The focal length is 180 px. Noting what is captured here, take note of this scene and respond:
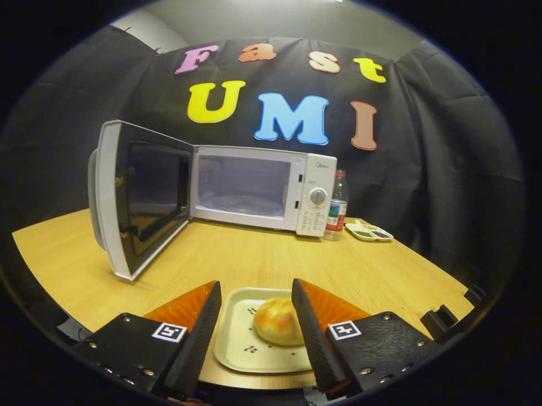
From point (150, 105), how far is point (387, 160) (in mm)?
1328

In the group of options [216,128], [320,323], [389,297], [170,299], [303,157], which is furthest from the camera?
[216,128]

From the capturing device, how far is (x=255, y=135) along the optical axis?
77.8 cm

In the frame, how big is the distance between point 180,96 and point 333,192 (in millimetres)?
943

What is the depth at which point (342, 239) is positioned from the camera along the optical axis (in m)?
0.515

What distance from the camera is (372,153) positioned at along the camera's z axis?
77.3 centimetres

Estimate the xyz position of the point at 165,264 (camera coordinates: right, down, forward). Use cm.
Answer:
(-18.8, 12.5, 27.4)

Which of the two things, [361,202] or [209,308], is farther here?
[361,202]

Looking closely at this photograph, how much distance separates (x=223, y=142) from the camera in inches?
31.16

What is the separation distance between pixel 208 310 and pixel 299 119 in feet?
2.786

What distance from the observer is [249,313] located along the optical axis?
189mm

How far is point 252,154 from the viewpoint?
1.517ft

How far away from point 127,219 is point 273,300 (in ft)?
0.729

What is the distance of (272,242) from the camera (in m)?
0.446

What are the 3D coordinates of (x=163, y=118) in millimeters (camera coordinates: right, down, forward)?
(-562, -535, 768)

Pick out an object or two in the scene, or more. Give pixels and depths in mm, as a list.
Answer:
- bun [276, 328]: 134 mm

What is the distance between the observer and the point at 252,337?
0.481 feet

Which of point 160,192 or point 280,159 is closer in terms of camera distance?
point 160,192
